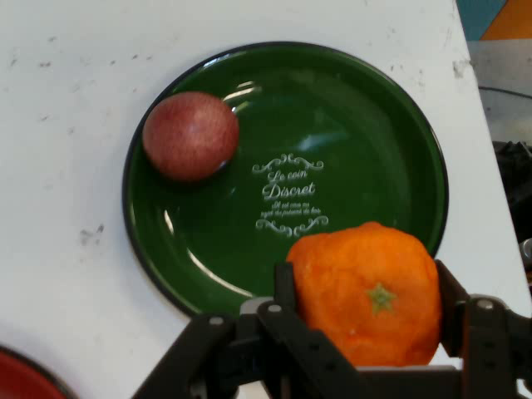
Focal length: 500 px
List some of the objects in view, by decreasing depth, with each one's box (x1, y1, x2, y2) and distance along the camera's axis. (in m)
green plate: [123, 42, 448, 314]; 0.390 m
red round fruit: [142, 91, 239, 182]; 0.330 m
red plate: [0, 347, 76, 399]; 0.312 m

